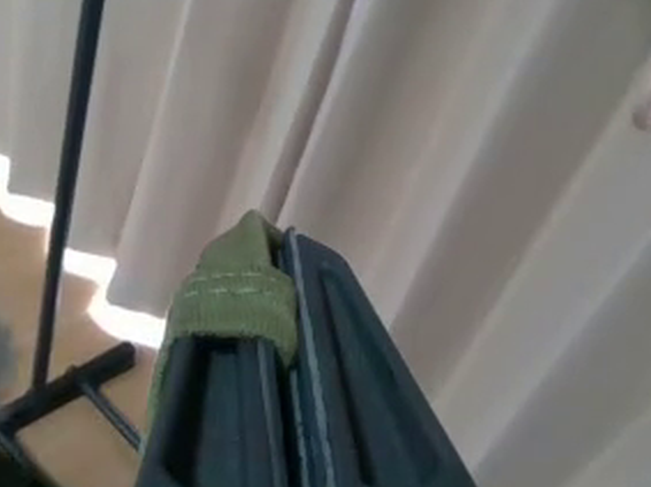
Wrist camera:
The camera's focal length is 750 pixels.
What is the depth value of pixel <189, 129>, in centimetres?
I'd say 104.3 cm.

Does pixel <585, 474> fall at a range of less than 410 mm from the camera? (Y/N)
N

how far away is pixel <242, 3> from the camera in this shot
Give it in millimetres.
It's 924 mm away.

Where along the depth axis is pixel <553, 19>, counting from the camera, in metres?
Looks like 0.768 m.

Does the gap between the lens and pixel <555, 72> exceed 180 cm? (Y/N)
N

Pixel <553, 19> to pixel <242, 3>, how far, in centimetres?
It's about 36.1 cm.

